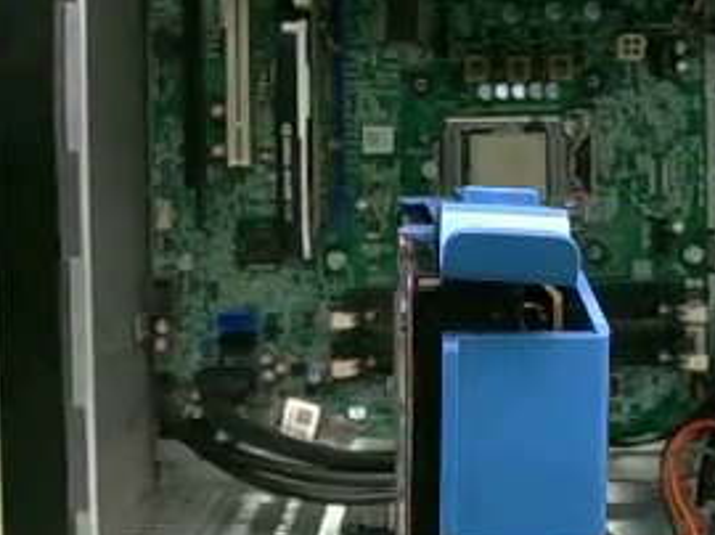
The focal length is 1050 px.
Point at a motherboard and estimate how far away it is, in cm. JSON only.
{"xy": [374, 43], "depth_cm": 46.3}
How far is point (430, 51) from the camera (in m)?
0.462
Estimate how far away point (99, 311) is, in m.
0.405
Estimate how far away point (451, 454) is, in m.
0.124
